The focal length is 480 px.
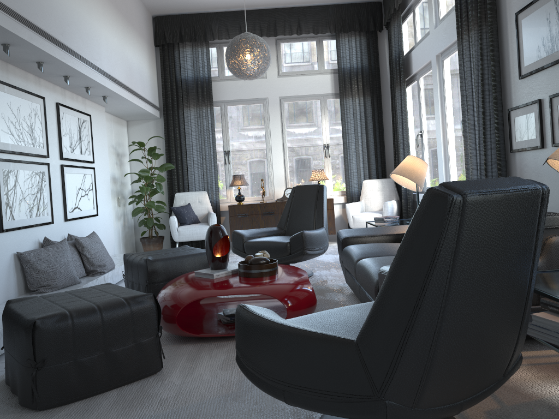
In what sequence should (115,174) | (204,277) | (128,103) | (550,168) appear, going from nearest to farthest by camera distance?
1. (204,277)
2. (550,168)
3. (128,103)
4. (115,174)

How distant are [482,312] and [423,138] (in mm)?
4893

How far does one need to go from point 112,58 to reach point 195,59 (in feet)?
6.53

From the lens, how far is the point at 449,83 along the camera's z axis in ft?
16.2

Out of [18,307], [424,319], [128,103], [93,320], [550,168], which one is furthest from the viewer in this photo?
[128,103]

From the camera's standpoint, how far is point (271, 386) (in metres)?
1.41

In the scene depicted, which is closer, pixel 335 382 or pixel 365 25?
pixel 335 382

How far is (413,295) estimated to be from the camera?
1.12 metres

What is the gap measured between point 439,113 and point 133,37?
3608 millimetres

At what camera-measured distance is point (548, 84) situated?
10.1 feet

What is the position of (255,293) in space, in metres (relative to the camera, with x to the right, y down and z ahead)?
(-0.13, 0.56, 2.60)

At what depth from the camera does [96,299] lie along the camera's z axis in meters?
2.19

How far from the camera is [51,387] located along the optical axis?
193 cm

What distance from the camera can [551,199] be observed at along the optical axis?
3146mm

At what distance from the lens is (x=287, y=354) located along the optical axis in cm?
136

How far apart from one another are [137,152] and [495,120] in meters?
4.85

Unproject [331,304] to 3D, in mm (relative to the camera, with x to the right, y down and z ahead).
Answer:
(352, 770, 3265)

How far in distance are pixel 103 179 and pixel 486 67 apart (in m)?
4.09

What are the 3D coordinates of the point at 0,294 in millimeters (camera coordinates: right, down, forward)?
(-1921, 721, 3328)

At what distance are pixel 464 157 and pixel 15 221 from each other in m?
3.93

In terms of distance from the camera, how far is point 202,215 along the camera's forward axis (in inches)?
260

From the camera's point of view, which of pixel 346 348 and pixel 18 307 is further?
pixel 18 307

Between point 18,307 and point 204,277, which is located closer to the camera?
point 18,307
